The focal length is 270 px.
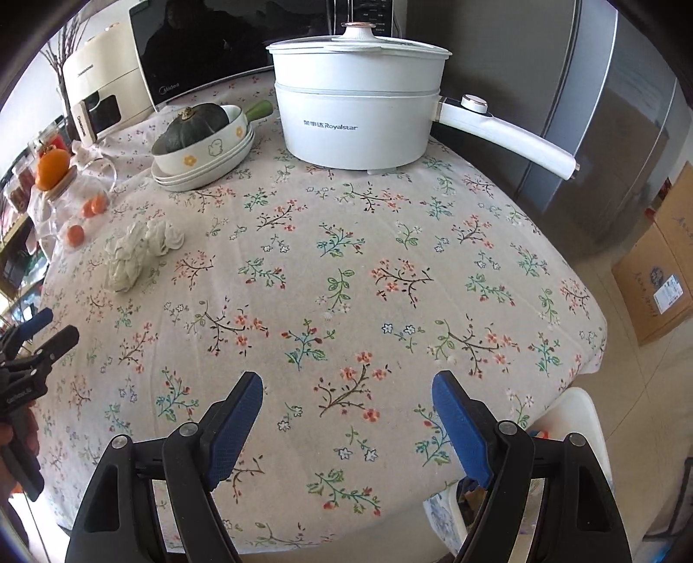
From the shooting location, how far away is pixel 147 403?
17.8 cm

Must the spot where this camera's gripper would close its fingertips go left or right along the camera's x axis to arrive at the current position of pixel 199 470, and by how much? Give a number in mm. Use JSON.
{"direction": "left", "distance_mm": 43}

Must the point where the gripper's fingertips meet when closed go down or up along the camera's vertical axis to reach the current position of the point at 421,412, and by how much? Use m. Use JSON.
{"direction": "down", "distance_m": 0.043}

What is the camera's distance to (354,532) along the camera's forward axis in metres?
0.139

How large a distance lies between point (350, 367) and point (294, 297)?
79 millimetres

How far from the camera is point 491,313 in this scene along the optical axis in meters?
0.220

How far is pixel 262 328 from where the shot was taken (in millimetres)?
215

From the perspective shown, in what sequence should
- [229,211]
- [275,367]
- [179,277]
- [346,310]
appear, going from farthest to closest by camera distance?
[229,211], [179,277], [346,310], [275,367]

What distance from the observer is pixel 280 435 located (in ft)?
0.569

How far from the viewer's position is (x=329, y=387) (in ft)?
0.629

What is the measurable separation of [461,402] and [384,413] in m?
0.104

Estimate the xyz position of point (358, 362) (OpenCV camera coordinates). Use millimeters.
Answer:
(8, 44, 201)

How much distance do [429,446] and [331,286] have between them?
15.6 cm

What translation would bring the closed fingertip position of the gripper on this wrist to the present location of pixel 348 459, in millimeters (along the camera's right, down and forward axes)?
(-1, 72, 36)

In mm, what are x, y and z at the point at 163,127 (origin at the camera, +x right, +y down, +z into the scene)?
(-366, -349, 341)

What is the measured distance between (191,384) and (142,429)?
0.072 m

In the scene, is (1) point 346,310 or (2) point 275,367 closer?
(2) point 275,367

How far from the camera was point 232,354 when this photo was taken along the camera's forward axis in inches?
8.05

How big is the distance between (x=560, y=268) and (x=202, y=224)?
0.444 metres

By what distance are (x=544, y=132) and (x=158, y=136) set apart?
0.707 metres

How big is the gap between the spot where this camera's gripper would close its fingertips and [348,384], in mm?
68

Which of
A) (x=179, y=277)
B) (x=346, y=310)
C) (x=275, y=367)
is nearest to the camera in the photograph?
(x=275, y=367)

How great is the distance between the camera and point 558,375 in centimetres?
18.6

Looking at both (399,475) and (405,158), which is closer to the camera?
(399,475)

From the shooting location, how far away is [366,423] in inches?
7.00

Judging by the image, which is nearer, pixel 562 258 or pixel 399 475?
pixel 399 475

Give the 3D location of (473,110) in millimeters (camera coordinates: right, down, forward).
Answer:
(155, -242, 239)
